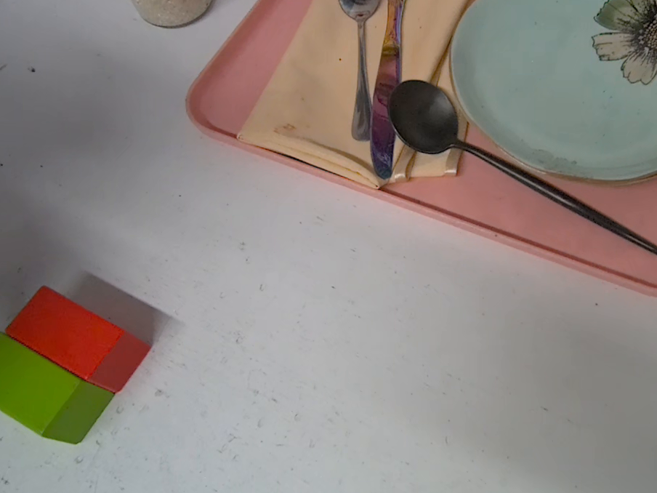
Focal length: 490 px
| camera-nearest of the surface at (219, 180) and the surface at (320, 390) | surface at (320, 390) |
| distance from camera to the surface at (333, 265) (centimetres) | 32.5 |
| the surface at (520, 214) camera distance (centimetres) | 31.3 |
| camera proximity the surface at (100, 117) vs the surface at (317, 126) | surface at (317, 126) |
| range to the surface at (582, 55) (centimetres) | 35.7 |
